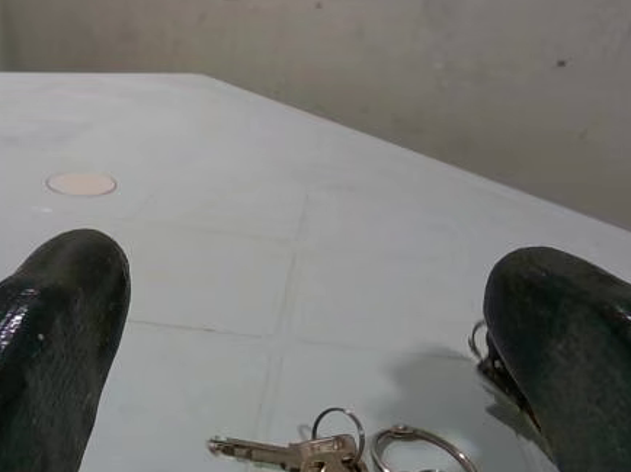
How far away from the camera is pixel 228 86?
837 mm

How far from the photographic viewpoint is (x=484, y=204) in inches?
21.70

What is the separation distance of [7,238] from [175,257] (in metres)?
0.10

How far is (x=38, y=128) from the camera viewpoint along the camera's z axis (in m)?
0.52

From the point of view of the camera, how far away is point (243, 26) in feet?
3.13

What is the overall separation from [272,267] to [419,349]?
100 mm

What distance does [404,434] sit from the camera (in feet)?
0.80

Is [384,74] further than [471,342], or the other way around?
[384,74]

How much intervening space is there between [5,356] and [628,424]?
0.07 meters

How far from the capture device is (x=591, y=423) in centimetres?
7.9

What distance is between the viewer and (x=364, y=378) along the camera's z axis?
272mm

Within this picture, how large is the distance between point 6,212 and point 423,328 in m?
0.26

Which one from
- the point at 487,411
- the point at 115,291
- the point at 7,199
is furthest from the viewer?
the point at 7,199

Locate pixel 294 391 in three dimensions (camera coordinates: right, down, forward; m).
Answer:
(-0.009, 0.066, 0.254)

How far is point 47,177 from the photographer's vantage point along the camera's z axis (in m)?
0.42

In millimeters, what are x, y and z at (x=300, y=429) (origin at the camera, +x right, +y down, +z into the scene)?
(-6, 75, 234)

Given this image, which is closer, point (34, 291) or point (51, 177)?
point (34, 291)

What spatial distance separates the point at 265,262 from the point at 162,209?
9.4cm

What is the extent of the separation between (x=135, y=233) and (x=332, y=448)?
0.660 ft

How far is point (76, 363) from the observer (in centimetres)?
7.5

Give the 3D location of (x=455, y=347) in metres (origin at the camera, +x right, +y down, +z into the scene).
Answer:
(0.071, 0.057, 0.312)

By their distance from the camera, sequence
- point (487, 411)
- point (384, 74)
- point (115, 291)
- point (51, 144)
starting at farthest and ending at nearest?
point (384, 74) > point (51, 144) > point (487, 411) > point (115, 291)
